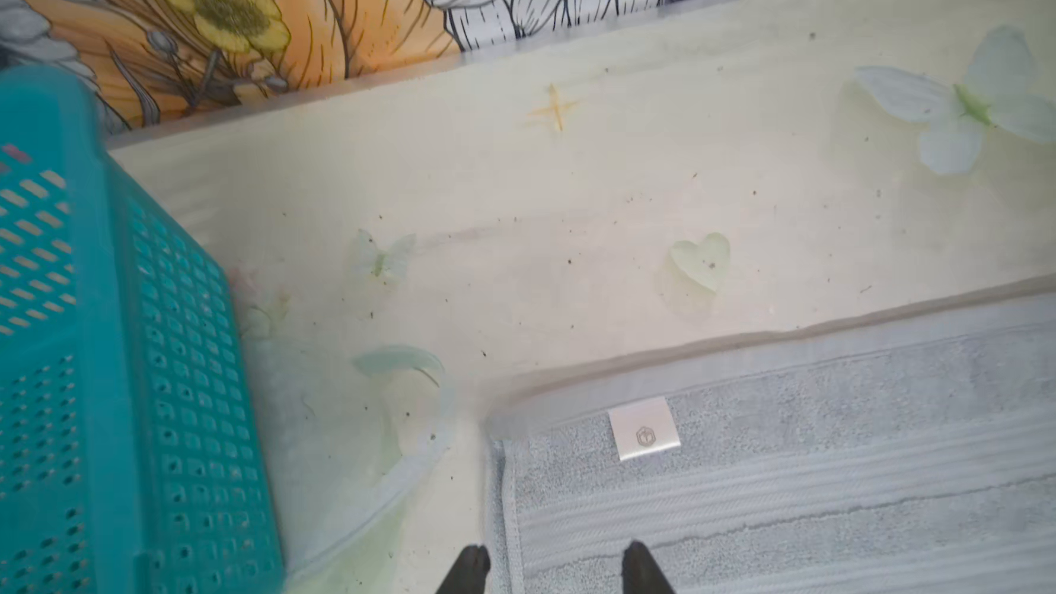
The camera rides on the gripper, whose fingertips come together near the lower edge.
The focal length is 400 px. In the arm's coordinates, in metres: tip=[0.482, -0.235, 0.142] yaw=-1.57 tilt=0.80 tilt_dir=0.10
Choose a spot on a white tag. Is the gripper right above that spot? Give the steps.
White tag: at (642, 422)
Where the gripper would land: (574, 527)
Error right in the picture ≈ 0.038 m
Error up in the picture ≈ 0.049 m
Picture right, in the arm's axes = (cos(yaw), sin(yaw)) = (cos(-1.57), sin(-1.57)) = (0.001, -1.000)
Picture up, in the arm's axes = (-sin(yaw), cos(yaw)) = (1.000, 0.001)
Move = error right · picture right + error up · picture up = 0.038 · (0.001, -1.000) + 0.049 · (1.000, 0.001) = (0.049, -0.038) m
Target = tip + move = (0.482, -0.235) + (0.049, -0.038) = (0.531, -0.273) m
Length of the move = √(0.049² + (-0.038)²) = 0.062 m
Lined up (within 0.02 m)? 0.062 ≥ 0.02, so no
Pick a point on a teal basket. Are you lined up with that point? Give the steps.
Teal basket: at (140, 546)
Where the gripper would land: (574, 527)
Error right in the picture ≈ -0.122 m
Error up in the picture ≈ 0.004 m
Picture right, in the arm's axes = (cos(yaw), sin(yaw)) = (cos(-1.57), sin(-1.57)) = (0.001, -1.000)
Picture up, in the arm's axes = (-sin(yaw), cos(yaw)) = (1.000, 0.001)
Move = error right · picture right + error up · picture up = -0.122 · (0.001, -1.000) + 0.004 · (1.000, 0.001) = (0.004, 0.122) m
Target = tip + move = (0.482, -0.235) + (0.004, 0.122) = (0.486, -0.113) m
Length of the move = √(0.004² + 0.122²) = 0.122 m
Lined up (within 0.02 m)? 0.122 ≥ 0.02, so no
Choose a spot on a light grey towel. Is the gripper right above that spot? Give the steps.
Light grey towel: at (883, 519)
Where the gripper would land: (574, 527)
Error right in the picture ≈ 0.149 m
Error up in the picture ≈ 0.004 m
Picture right, in the arm's axes = (cos(yaw), sin(yaw)) = (cos(-1.57), sin(-1.57)) = (0.001, -1.000)
Picture up, in the arm's axes = (-sin(yaw), cos(yaw)) = (1.000, 0.001)
Move = error right · picture right + error up · picture up = 0.149 · (0.001, -1.000) + 0.004 · (1.000, 0.001) = (0.004, -0.149) m
Target = tip + move = (0.482, -0.235) + (0.004, -0.149) = (0.486, -0.384) m
Length of the move = √(0.004² + (-0.149)²) = 0.149 m
Lined up (within 0.02 m)? 0.149 ≥ 0.02, so no
